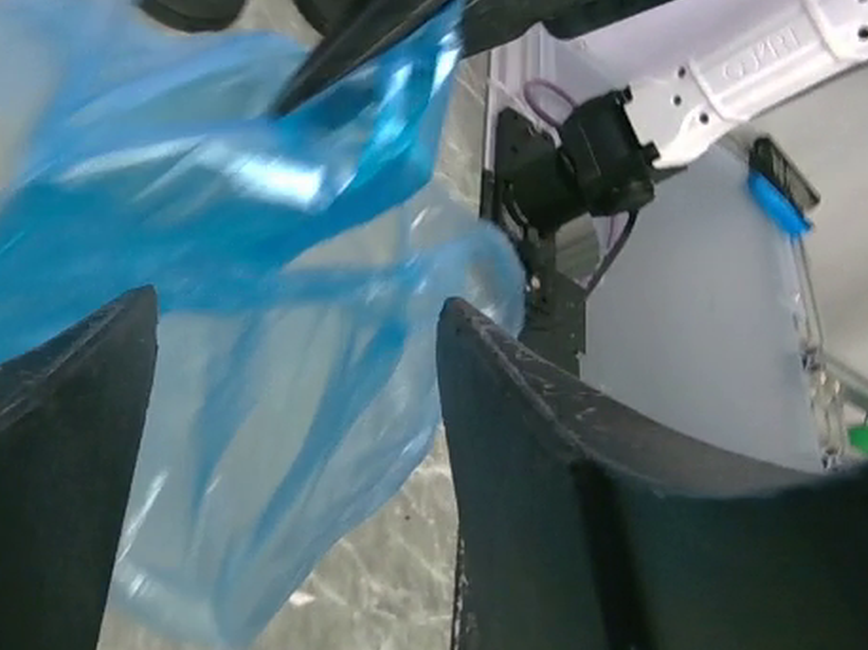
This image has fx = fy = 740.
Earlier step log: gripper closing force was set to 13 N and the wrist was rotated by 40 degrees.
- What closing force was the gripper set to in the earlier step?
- 13 N
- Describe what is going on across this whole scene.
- Dark gripper fingers reach in from the bottom of the view, with a translucent blue sheet of thin material hanging beyond them and another dark tool touching it near the top. On the right there is a white arm-like part with black fittings and cables, next to a pale panel. A grey, marked surface shows below.
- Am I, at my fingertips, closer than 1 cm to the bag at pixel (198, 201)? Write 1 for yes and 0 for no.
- 0
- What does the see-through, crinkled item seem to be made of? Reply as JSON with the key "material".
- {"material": "thin plastic film"}
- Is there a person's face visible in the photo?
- No, there isn't.
